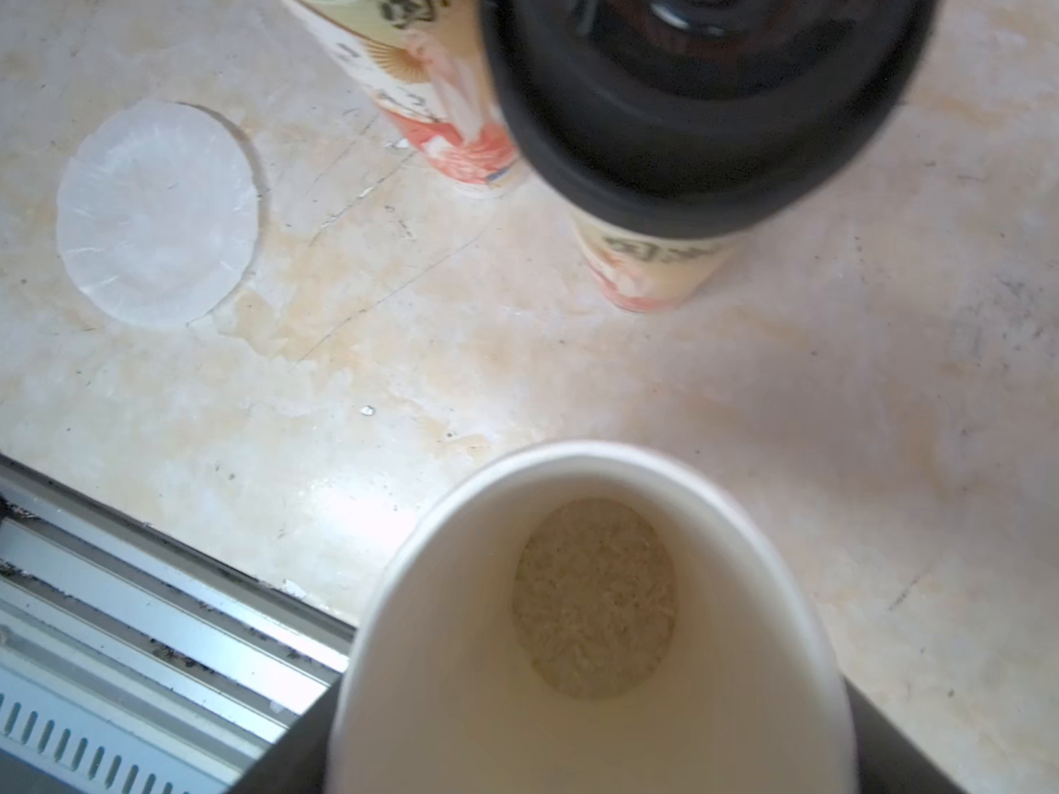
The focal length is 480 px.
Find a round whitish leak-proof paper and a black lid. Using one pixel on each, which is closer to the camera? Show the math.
Round whitish leak-proof paper: at (157, 188), depth ≈ 27.7 cm
Black lid: at (688, 102), depth ≈ 8.2 cm
Depths: 8.2 < 27.7
Closer: black lid
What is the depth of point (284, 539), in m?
0.274
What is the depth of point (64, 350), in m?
0.281
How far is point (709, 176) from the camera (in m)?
0.090
